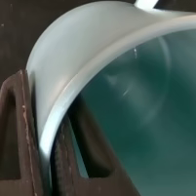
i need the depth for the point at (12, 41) 15.9 centimeters
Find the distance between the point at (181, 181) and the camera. 13.8 centimeters
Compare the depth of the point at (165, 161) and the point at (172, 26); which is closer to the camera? the point at (172, 26)
